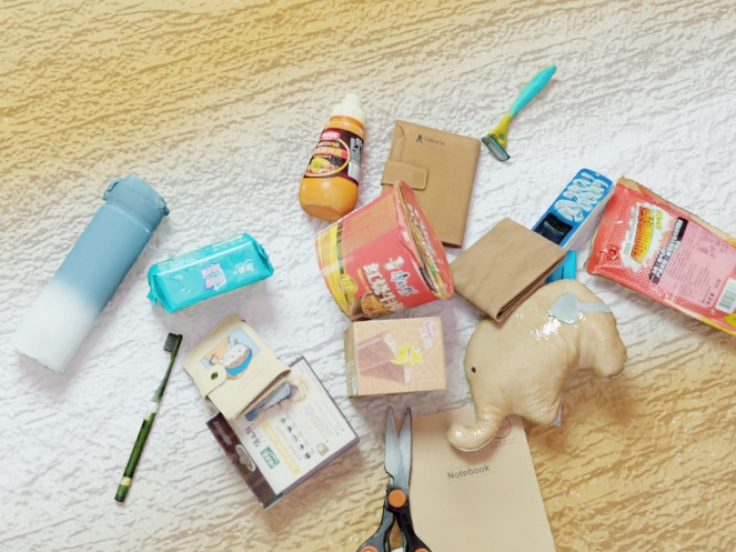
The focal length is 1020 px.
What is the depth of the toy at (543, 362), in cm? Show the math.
Opposite edges: (447, 437), (621, 337)
Real size across the line of sight ~ 22.1 cm
Size in the image = sqrt((621 - 447)**2 + (437 - 337)**2) = 201 px
Distance from the camera = focal length * real size / size in the image = 1020 * 22.1 / 201 = 112.1 cm
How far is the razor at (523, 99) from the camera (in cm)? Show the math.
Opposite edges: (556, 66), (488, 149)
Real size across the line of sight ~ 12.7 cm
Size in the image = sqrt((556 - 488)**2 + (149 - 66)**2) = 107 px
Distance from the camera = focal length * real size / size in the image = 1020 * 12.7 / 107 = 121.1 cm
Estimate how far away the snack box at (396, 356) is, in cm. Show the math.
Opposite edges: (345, 356), (444, 356)
Real size across the line of sight ~ 10.7 cm
Size in the image = 444 - 345 = 99 px
Distance from the camera = focal length * real size / size in the image = 1020 * 10.7 / 99 = 110.2 cm
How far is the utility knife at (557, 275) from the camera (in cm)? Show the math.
Opposite edges: (575, 250), (554, 425)
Real size across the line of sight ~ 20.1 cm
Size in the image = sqrt((575 - 554)**2 + (425 - 250)**2) = 176 px
Distance from the camera = focal length * real size / size in the image = 1020 * 20.1 / 176 = 116.5 cm
